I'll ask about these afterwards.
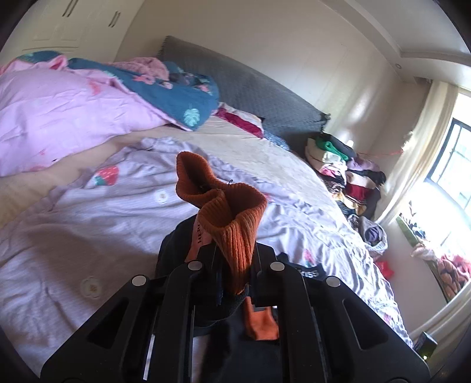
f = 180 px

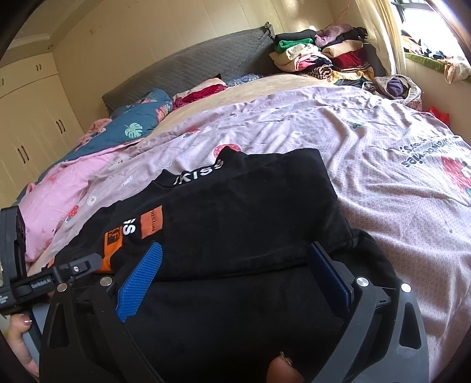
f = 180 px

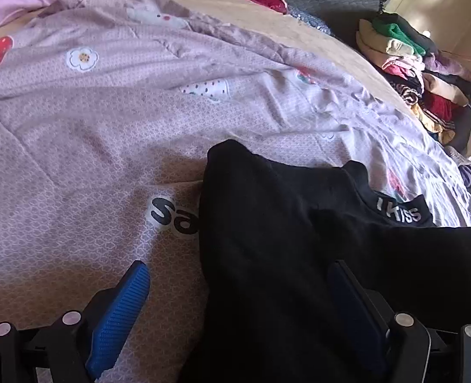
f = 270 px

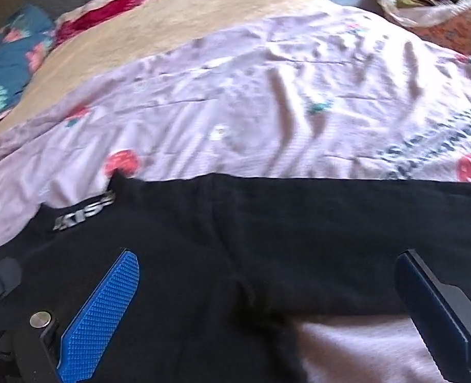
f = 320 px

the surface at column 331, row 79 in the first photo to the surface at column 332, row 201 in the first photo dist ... 174 centimeters
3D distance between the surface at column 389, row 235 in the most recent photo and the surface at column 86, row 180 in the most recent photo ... 40 centimeters
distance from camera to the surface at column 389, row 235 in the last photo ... 24 centimeters
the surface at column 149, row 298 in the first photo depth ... 6 centimeters
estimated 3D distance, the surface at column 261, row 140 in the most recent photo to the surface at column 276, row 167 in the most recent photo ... 5 centimeters
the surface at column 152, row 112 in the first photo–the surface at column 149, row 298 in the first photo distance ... 73 centimeters
